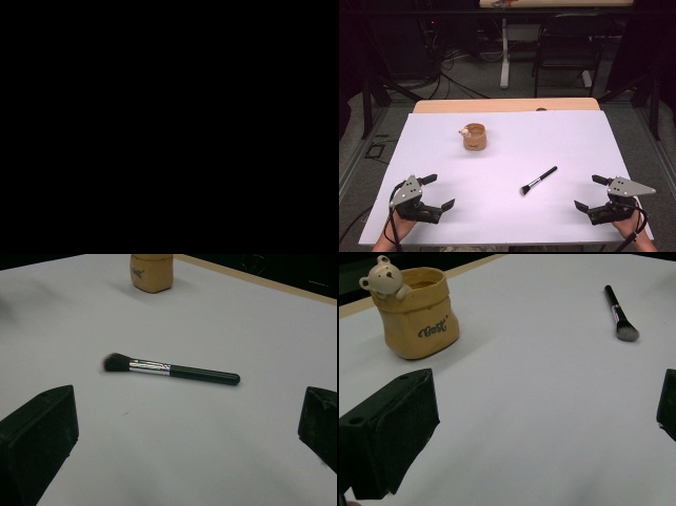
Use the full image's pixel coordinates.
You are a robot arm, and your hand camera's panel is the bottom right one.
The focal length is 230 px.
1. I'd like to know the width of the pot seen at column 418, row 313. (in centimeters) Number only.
7.4
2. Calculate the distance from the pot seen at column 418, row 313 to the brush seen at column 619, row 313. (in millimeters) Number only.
249
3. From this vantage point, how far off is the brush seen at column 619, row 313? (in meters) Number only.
0.316
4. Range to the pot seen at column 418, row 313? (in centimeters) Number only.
23.6
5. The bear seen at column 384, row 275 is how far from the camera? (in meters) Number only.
0.200
